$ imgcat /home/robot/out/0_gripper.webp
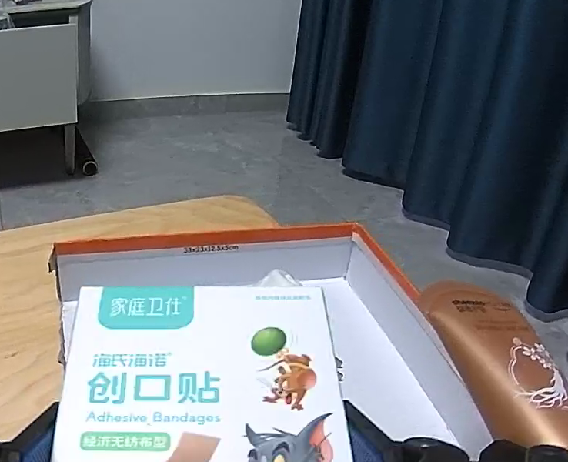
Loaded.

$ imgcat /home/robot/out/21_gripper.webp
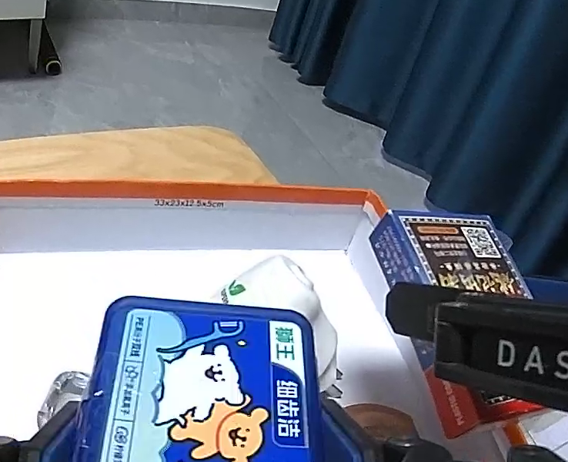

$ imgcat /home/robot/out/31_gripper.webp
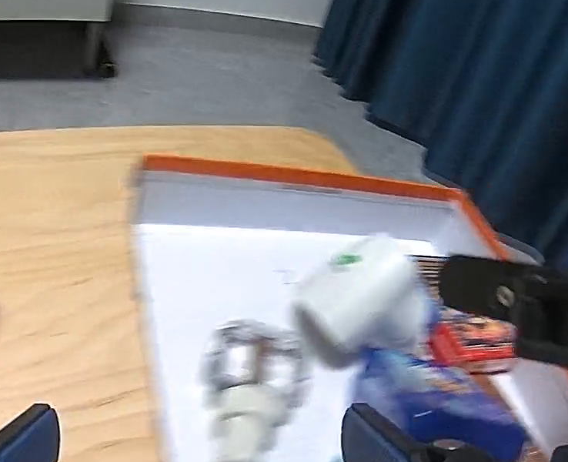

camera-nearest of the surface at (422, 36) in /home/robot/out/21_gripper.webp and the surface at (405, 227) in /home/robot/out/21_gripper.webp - The surface at (405, 227) in /home/robot/out/21_gripper.webp
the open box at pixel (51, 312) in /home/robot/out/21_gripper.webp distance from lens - 27 centimetres
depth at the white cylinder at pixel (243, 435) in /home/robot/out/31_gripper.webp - 23 centimetres
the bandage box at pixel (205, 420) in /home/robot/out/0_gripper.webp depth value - 12 centimetres
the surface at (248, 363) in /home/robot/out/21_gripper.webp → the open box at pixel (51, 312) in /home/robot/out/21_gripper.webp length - 17 centimetres
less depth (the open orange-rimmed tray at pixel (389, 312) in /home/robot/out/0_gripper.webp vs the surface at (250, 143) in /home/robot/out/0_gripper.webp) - The open orange-rimmed tray at pixel (389, 312) in /home/robot/out/0_gripper.webp
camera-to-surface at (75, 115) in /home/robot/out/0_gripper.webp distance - 122 centimetres
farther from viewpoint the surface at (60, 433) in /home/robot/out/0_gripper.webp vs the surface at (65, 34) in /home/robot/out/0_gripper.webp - The surface at (65, 34) in /home/robot/out/0_gripper.webp
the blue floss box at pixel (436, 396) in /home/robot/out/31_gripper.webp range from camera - 22 centimetres
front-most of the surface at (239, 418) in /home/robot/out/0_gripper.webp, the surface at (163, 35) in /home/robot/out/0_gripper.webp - The surface at (239, 418) in /home/robot/out/0_gripper.webp
